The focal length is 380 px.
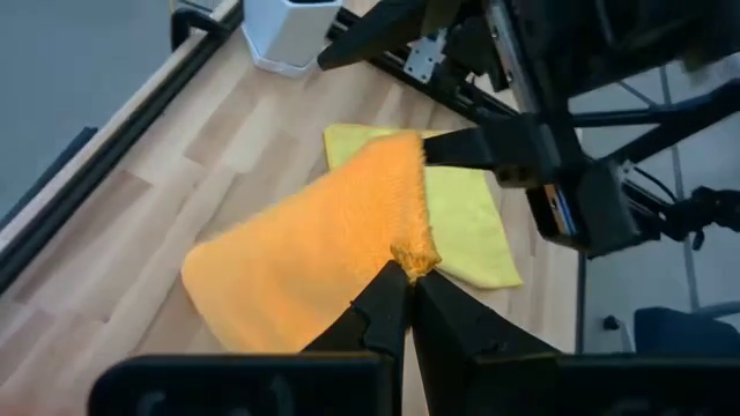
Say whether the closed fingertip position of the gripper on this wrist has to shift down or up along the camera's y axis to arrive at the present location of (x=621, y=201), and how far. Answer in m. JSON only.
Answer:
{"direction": "up", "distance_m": 0.023}

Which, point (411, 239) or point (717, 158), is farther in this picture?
point (717, 158)

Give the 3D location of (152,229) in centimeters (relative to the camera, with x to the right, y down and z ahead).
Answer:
(-26.6, 2.1, 44.8)

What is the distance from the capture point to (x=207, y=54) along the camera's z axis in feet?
1.85

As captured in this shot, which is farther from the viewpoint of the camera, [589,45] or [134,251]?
[134,251]

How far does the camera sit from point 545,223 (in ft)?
0.62

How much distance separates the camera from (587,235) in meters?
0.15

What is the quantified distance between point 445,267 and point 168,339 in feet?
1.25

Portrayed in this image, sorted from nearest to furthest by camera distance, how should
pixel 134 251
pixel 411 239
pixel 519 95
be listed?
pixel 411 239 → pixel 519 95 → pixel 134 251

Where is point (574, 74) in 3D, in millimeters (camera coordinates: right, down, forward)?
(82, -56, 151)

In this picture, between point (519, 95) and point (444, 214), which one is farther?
point (444, 214)

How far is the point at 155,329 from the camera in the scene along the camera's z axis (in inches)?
16.10

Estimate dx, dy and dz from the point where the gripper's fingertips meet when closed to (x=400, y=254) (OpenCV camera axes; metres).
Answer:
(-0.002, -0.007, -0.005)

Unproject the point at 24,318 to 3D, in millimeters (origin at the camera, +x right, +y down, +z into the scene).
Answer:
(-349, 107, 372)

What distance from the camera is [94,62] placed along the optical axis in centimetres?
139.0

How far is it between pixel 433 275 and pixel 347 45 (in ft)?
0.38

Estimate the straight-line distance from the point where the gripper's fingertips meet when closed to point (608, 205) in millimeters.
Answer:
92

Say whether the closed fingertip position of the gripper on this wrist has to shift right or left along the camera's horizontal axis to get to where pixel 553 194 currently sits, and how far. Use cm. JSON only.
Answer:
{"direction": "right", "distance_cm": 7.2}

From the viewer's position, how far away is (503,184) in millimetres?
182

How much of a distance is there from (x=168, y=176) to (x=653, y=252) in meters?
2.60

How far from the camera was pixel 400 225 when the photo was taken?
11.7 cm

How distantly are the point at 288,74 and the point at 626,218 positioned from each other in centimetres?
56.7

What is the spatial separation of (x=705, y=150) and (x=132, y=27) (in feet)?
12.29

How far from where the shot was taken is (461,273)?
583 mm

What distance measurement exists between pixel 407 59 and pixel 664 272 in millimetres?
2272

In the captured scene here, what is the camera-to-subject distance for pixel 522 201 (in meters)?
0.70

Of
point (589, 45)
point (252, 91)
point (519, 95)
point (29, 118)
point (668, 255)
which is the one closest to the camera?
point (589, 45)
